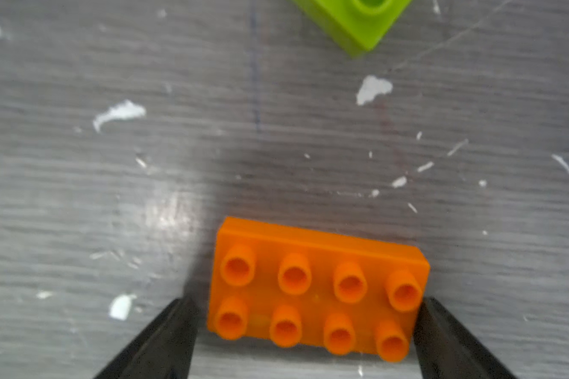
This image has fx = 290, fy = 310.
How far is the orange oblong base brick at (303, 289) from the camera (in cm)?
8.1
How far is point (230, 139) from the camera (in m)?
0.085
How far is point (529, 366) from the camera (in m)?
0.100
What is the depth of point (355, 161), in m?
0.086
